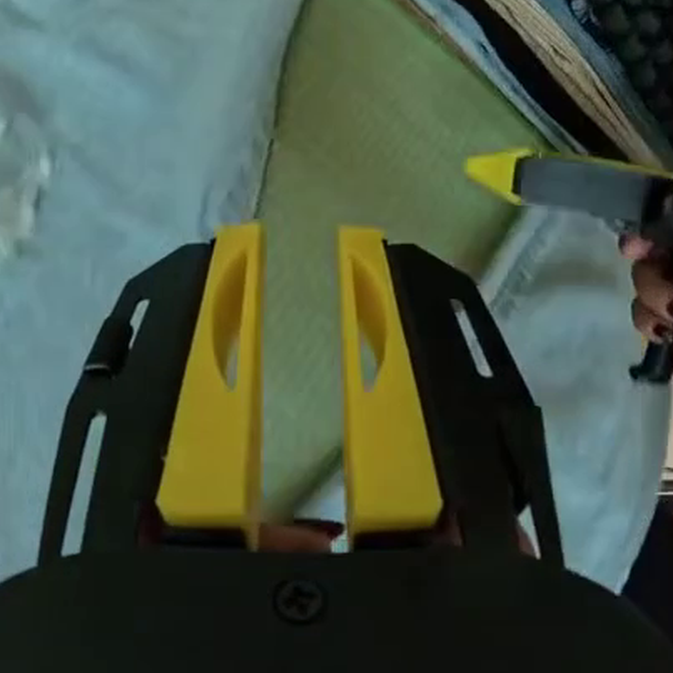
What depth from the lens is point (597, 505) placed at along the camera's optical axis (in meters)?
0.35

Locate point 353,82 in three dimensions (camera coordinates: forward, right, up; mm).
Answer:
(355, 16, 210)

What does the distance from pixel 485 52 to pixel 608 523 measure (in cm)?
47.7

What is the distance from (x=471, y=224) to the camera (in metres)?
0.39

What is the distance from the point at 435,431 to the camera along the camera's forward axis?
0.08m

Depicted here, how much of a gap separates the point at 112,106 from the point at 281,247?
5.56 inches

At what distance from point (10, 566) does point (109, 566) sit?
0.645 ft

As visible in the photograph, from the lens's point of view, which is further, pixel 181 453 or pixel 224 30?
pixel 224 30

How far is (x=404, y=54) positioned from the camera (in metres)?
0.39

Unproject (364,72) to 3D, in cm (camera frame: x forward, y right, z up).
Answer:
(36.3, 2.7, 22.5)

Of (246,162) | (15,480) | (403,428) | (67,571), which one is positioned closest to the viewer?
(67,571)

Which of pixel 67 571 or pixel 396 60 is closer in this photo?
pixel 67 571

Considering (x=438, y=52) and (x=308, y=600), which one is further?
(x=438, y=52)

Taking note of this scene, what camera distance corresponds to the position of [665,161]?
432 mm

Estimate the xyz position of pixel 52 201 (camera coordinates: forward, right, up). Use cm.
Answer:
(22.1, -15.6, 6.9)

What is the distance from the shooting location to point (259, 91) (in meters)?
0.30

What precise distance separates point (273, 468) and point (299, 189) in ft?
0.60

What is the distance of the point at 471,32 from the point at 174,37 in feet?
1.07

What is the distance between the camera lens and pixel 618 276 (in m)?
0.45

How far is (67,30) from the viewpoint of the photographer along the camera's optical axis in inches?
9.29

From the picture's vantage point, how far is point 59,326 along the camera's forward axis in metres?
0.21

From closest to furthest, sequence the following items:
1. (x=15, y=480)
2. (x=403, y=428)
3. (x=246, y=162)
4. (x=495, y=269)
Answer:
(x=403, y=428) → (x=15, y=480) → (x=246, y=162) → (x=495, y=269)

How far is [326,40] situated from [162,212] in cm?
22.8
